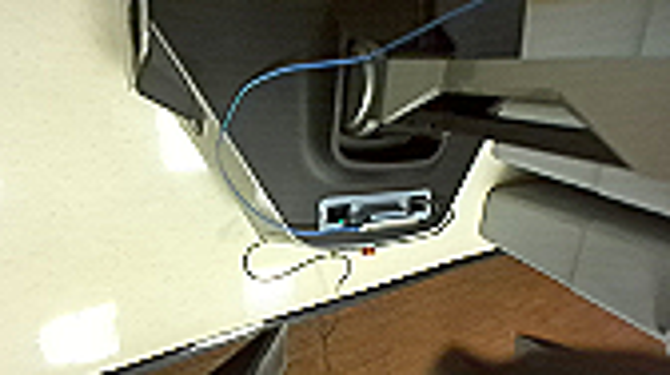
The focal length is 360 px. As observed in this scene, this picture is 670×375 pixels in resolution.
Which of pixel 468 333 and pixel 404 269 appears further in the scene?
pixel 468 333

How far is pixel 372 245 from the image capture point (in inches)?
23.51

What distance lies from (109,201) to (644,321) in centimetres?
123.8

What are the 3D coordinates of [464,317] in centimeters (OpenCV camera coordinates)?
(50.4, 50.4, 140.6)

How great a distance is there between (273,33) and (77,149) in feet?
1.52

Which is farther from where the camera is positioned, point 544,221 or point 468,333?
point 468,333

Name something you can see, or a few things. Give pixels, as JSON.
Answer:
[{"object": "blue cable", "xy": [229, 113]}]

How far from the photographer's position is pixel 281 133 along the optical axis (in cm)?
48.2

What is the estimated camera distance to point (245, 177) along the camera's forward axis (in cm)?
49.6

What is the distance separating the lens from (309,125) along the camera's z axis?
0.49m

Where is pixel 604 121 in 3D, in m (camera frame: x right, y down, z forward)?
(0.168, -0.041, 0.226)

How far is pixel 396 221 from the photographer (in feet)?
1.85

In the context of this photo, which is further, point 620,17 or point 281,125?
point 620,17

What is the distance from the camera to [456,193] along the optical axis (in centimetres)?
68.1

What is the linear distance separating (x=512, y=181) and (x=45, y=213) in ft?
4.42

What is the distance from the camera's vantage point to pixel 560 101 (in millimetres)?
252

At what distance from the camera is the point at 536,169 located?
1083mm

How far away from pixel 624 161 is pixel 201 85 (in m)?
0.41
